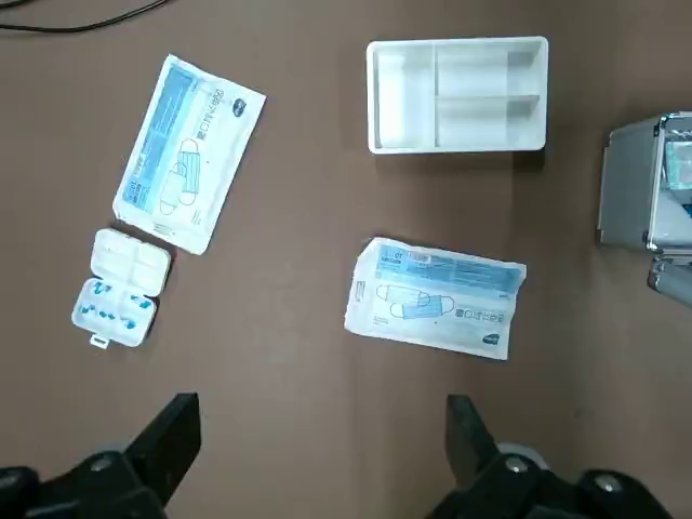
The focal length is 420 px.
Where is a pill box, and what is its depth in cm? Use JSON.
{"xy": [114, 307], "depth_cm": 61.9}
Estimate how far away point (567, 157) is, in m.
0.59
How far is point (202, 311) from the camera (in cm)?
63.1
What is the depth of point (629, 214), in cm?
52.1
